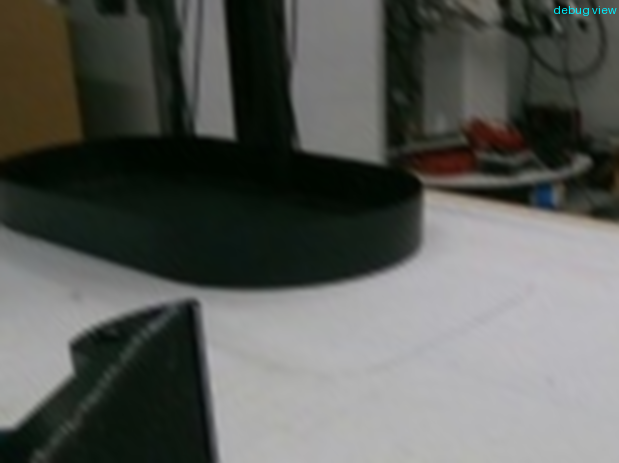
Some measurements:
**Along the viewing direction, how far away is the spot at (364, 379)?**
30.5 cm.

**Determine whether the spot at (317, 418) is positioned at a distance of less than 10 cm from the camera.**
No.

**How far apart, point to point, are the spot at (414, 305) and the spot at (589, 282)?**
8.7 cm.

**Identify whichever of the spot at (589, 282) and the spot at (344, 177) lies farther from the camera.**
The spot at (344, 177).

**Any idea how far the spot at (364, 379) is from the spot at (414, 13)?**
227.9 cm.

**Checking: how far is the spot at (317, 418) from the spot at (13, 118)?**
131.9 cm.

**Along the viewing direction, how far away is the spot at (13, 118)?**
149.1 cm.

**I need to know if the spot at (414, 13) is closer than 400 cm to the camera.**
Yes.

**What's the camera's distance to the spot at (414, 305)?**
37.2 cm.

